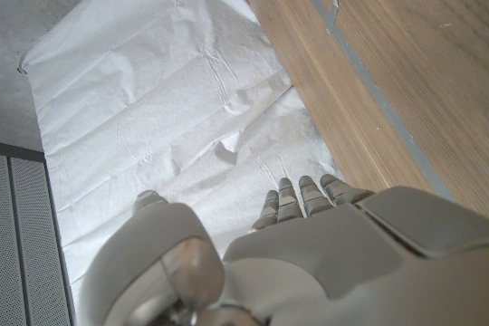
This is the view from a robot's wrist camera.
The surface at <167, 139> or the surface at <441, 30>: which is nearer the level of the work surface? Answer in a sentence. The surface at <441, 30> is lower.
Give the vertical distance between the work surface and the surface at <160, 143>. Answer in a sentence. Its height is 431 millimeters.
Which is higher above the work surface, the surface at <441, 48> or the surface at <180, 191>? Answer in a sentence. It's the surface at <180, 191>.
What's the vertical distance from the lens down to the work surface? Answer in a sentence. It's 161 millimeters up.
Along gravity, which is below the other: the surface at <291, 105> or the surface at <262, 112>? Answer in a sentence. It's the surface at <291, 105>.
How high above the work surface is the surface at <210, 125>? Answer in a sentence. Its height is 262 millimeters.
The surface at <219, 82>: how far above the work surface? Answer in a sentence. Its height is 184 millimeters.
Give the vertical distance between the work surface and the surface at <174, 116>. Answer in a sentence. It's 356 millimeters up.
